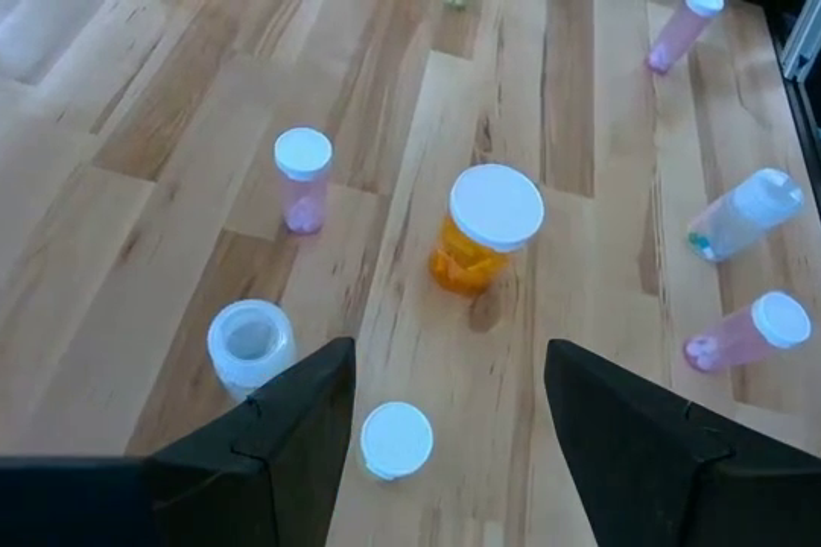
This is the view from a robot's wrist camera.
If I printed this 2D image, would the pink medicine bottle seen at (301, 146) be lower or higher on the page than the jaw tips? The pink medicine bottle seen at (301, 146) is higher in the 2D image.
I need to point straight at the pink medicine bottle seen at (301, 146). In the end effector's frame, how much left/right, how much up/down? It's 6.4 cm left and 3.4 cm up in the gripper's frame.
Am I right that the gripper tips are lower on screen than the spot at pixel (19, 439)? No.
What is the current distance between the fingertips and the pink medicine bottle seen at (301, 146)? Close to 15.9 cm.
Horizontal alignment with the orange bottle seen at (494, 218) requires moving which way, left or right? It's right for the orange bottle seen at (494, 218).
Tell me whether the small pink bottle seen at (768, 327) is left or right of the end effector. Going by the photo, right.
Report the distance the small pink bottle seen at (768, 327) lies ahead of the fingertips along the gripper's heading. 11.8 cm along the approach axis.
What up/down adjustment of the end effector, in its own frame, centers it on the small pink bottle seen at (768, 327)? In the end effector's frame, the vertical correction needed to align with the small pink bottle seen at (768, 327) is 4.8 cm down.
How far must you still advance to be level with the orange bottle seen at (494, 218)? The orange bottle seen at (494, 218): 12.7 cm.
